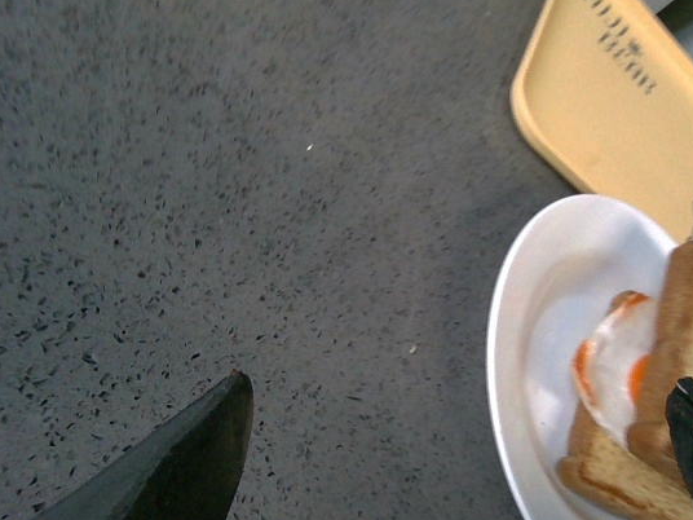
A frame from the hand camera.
Q1. Verify: TCP axis passes within 5 cm of the fried egg at (612, 358). Reply YES or NO.
A1. NO

Q2. how far is the plate at (588, 249) in front of gripper along the direction its pointing
A2. The plate at (588, 249) is 16.5 cm ahead.

Q3. Does the hand's line of travel pass the plate at (588, 249) at a distance of 4 cm or less? Reply YES or NO.
A3. NO

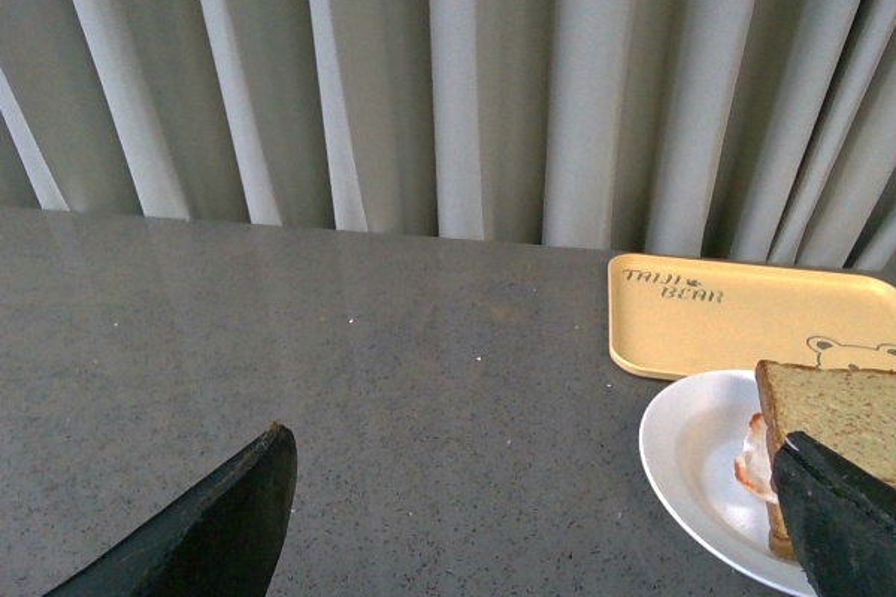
Q4. how far is the sandwich at (887, 421) in front of gripper along the direction its pointing
A4. The sandwich at (887, 421) is 20.6 cm ahead.

